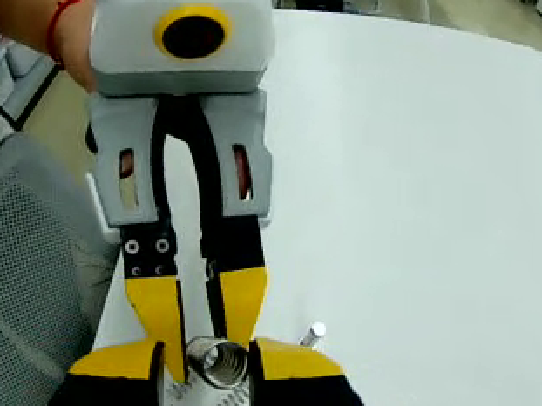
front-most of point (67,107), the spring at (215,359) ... the spring at (215,359)
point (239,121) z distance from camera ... 0.165 m
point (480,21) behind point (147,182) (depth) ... 2.180 m
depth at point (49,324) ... 0.296 m
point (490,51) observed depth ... 0.634 m
